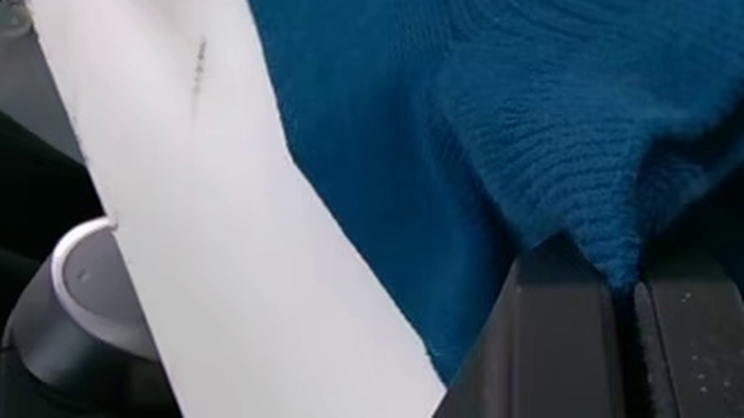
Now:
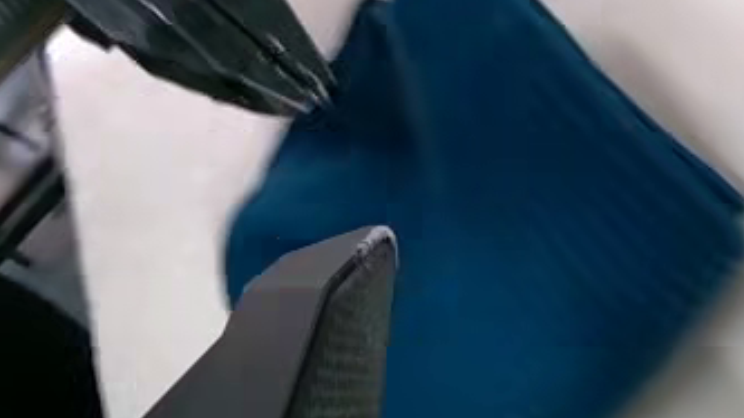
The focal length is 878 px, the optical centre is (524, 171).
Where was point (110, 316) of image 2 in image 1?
[51, 7]
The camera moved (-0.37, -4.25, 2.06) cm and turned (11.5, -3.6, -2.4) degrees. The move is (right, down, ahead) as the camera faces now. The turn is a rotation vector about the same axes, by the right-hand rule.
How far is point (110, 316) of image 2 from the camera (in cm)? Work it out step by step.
Same point in image 1: (51, 7)
Lens distortion: small
Corrected for the turn = (51, 7) rotated by (-11.5, 3.6, 2.4) degrees = (131, 170)
Disparity in y = 170 - 316 = -146 px
Pixels from centre = 170 - 171 = -1 px
Depth = (focal length * move down - pixels from centre * move ahead) / disparity = (878 * (-4.25) - (-1) * 2.06) / (-146) = (-3731.5 - (-2.06)) / (-146) = -3729.44 / (-146) = 25.5 cm
